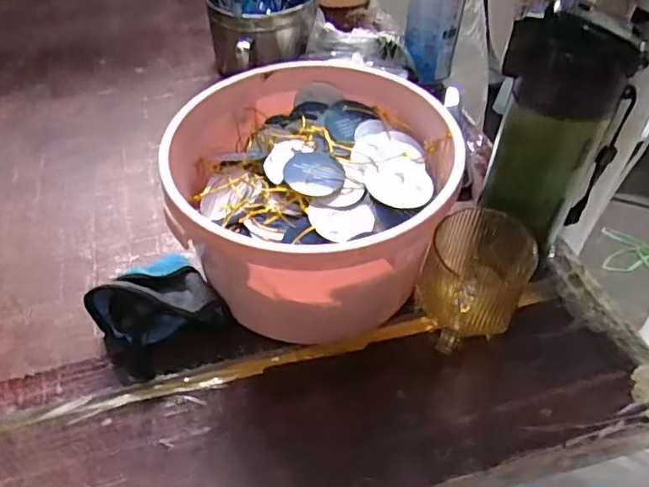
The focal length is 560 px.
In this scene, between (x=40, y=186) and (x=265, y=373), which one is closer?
(x=265, y=373)

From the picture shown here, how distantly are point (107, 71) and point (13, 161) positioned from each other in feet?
0.650

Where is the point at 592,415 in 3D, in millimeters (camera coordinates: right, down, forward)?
(194, 125, 419)

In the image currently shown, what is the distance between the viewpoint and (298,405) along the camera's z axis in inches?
16.82

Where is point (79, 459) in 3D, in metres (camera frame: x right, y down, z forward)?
(-0.177, 0.155, 0.396)

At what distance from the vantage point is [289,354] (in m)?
0.462

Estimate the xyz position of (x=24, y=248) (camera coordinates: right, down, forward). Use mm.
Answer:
(-291, 5, 531)

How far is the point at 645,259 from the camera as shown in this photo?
4.852 ft

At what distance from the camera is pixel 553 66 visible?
37.0cm

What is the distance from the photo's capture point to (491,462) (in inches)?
15.62

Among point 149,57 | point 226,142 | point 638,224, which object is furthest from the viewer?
point 638,224

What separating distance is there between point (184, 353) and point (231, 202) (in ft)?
0.439

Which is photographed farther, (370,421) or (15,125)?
(15,125)

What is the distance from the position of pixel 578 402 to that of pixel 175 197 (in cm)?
32.9

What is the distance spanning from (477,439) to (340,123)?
27.4 cm

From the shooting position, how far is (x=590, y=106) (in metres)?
0.373

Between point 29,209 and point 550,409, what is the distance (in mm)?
516

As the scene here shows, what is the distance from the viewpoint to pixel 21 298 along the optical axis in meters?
0.490

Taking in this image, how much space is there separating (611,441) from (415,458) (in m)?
0.145

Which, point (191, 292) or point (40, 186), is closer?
point (191, 292)

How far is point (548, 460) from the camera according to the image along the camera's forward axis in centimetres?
41.3

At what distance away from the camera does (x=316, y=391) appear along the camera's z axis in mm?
435

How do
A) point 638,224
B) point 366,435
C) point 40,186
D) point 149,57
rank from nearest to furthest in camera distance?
point 366,435 < point 40,186 < point 149,57 < point 638,224
